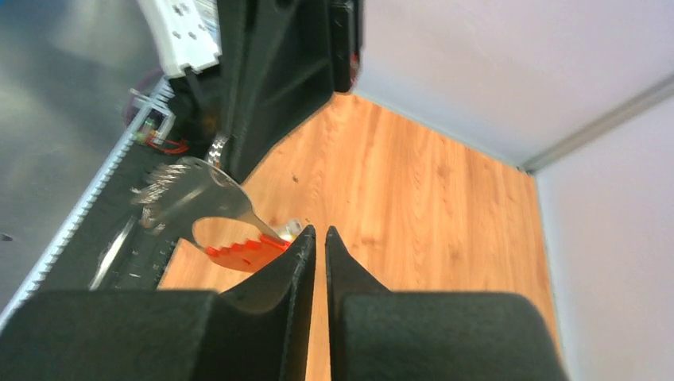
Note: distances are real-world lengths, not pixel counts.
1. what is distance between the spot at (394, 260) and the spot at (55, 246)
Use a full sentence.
distance from the spot at (394, 260) to the spot at (55, 246) is roughly 48.2 centimetres
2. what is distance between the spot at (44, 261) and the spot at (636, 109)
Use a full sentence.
distance from the spot at (44, 261) to the spot at (636, 109) is roughly 103.1 centimetres
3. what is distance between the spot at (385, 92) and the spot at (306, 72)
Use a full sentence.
distance from the spot at (385, 92) to the spot at (306, 72) is roughly 66.0 centimetres
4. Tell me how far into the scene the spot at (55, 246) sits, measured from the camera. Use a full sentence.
The distance between the lens and the spot at (55, 246) is 41.2 centimetres.
